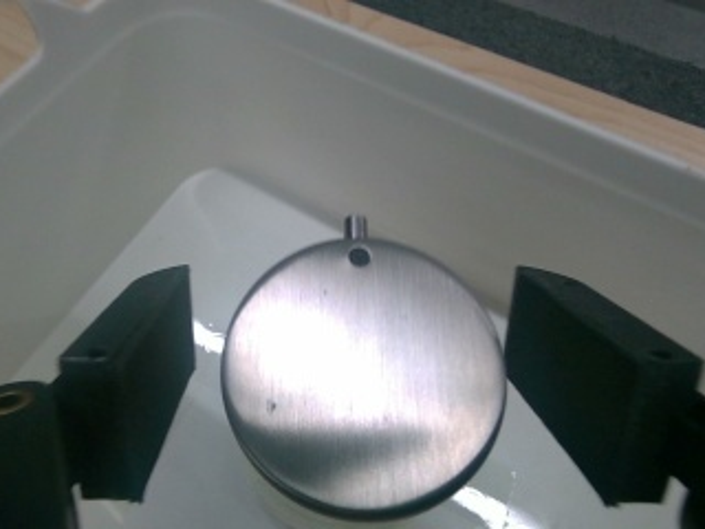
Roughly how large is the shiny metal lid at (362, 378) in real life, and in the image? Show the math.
Real span: about 4.9 cm
Endpoints: (261, 278), (464, 480)
Span in the image = sqrt((464 - 261)^2 + (480 - 278)^2) = 286 px
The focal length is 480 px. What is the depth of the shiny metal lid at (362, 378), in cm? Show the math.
Distance from the camera = focal length * real span / span in the image = 480 * 4.9 / 286 = 8.2 cm
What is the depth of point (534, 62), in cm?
114.1
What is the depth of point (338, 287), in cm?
9.2
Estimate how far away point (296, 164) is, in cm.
20.6
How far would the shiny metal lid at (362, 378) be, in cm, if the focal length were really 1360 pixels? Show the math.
Distance from the camera = focal length * real span / span in the image = 1360 * 4.9 / 286 = 23.3 cm
